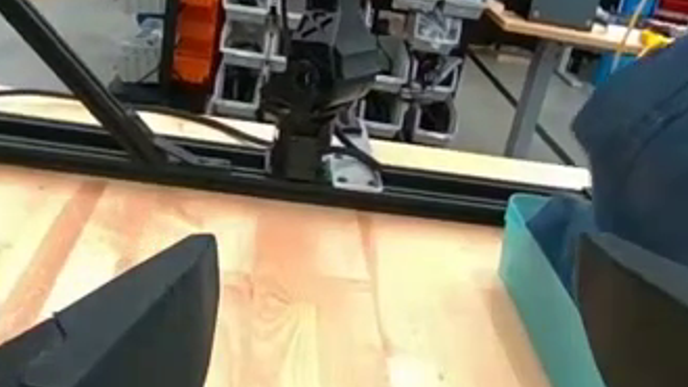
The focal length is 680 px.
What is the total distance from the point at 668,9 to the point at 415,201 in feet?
14.588

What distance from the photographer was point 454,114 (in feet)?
7.787

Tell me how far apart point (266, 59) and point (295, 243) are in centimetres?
170.9

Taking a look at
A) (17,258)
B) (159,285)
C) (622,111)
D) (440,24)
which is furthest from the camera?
(440,24)

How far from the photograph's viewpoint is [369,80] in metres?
0.623

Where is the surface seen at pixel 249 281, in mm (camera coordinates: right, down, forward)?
(-73, 67, 528)

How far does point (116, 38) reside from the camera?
3.513 metres

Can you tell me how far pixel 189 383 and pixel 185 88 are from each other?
8.916 ft

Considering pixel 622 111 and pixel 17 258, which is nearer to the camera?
pixel 622 111

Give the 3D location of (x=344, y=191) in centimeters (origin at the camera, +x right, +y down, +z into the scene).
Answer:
(0.0, -0.3, 65.6)

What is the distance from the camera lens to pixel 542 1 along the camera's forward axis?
7.196 feet

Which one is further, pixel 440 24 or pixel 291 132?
pixel 440 24

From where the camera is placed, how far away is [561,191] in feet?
2.485

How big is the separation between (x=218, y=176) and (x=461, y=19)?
171.1cm

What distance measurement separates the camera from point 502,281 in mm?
592

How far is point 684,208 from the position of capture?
381 mm

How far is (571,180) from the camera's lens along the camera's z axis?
31.57 inches

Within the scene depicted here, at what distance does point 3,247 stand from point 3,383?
0.496 meters

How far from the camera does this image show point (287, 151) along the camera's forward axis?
0.645 metres

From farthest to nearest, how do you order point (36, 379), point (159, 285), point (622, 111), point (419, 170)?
1. point (419, 170)
2. point (622, 111)
3. point (159, 285)
4. point (36, 379)

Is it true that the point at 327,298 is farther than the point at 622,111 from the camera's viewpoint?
Yes

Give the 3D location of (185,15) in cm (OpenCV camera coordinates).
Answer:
(-63.2, -70.7, 263.0)

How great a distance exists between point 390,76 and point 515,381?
1.871m
